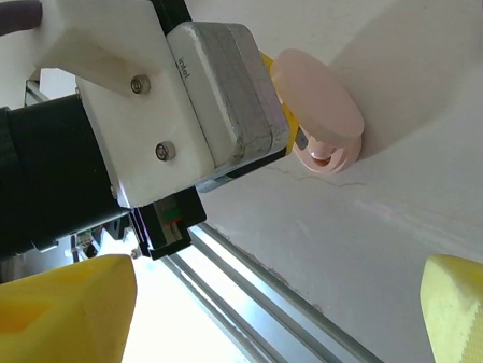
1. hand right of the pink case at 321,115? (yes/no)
no
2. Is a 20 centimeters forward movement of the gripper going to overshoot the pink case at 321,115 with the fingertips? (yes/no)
yes
